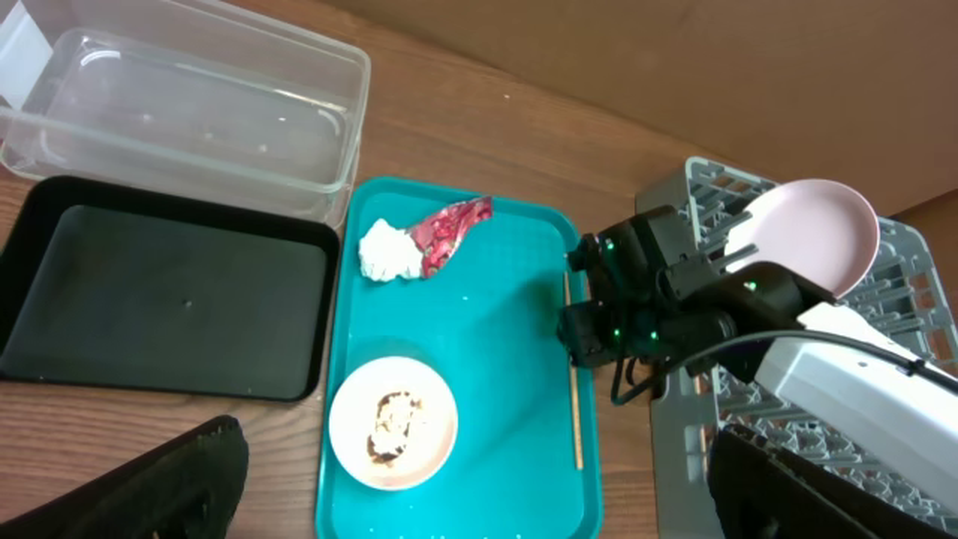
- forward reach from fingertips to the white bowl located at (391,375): 31.7 cm
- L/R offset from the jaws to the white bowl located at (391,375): left 8.8 cm
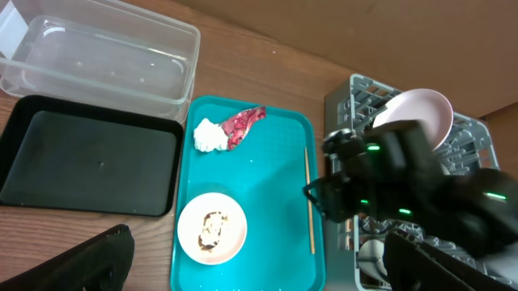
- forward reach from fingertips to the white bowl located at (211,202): 32.3 cm
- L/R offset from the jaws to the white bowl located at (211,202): left 9.0 cm
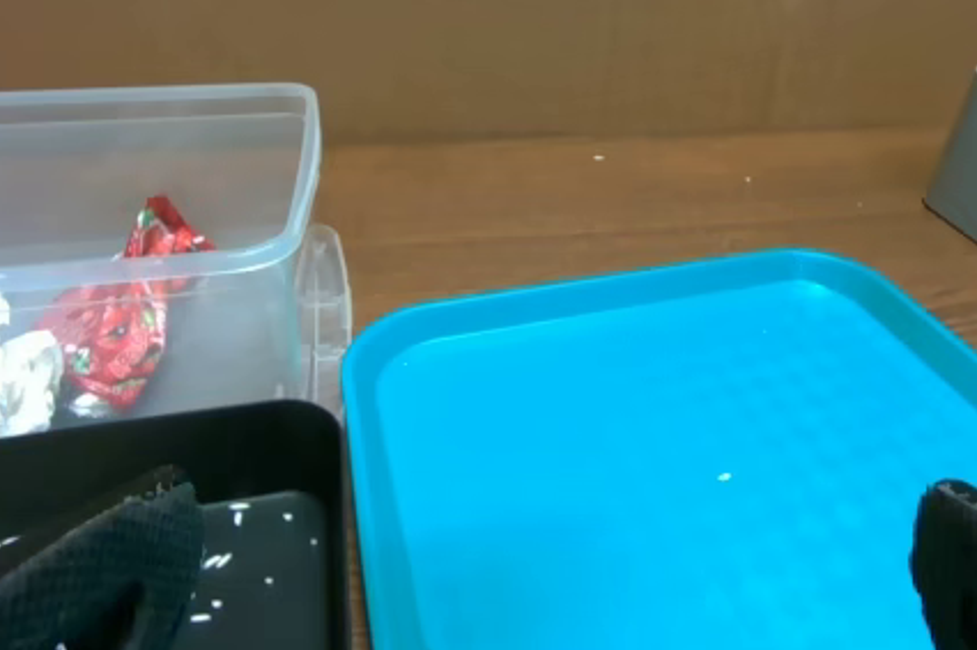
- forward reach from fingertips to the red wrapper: 14.6 cm
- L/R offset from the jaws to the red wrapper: left 15.5 cm
